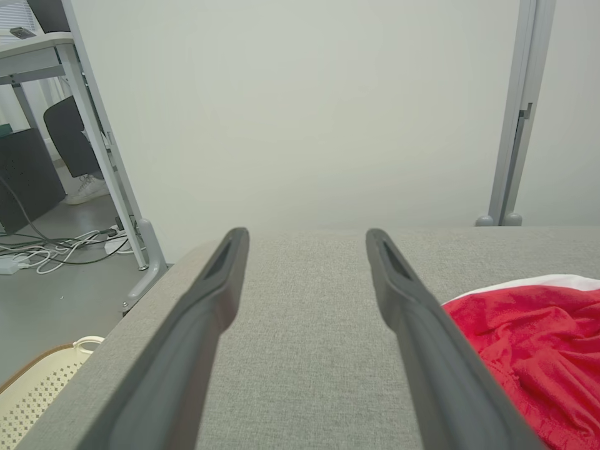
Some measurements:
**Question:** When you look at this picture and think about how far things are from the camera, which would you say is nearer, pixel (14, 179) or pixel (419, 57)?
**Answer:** Pixel (419, 57).

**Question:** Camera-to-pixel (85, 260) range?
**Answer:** 124.9 centimetres.

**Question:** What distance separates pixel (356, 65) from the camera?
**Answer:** 62.6 centimetres.

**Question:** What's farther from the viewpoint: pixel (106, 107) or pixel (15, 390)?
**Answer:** Pixel (106, 107).

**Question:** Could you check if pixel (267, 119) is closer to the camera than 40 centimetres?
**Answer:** No.

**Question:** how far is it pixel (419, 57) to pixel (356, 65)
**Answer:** 12.7 centimetres.

